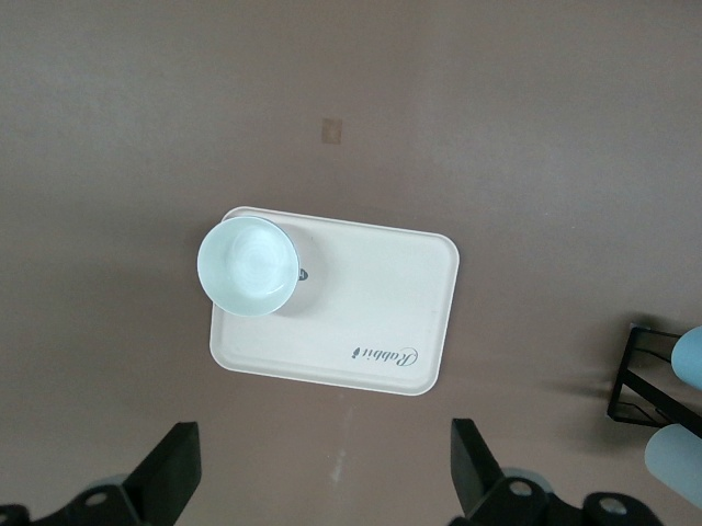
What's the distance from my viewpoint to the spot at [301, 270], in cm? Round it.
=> around 55cm
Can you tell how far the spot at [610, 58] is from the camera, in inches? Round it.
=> around 20in
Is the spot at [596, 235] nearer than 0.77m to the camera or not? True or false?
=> true
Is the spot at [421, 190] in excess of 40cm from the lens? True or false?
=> true
